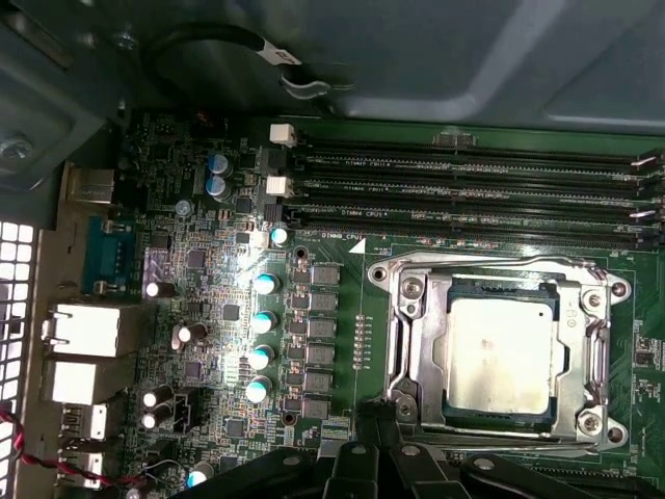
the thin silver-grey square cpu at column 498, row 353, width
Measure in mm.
Best guess: 38 mm.
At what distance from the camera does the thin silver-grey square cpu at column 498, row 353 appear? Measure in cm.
It's roughly 15.3 cm from the lens.
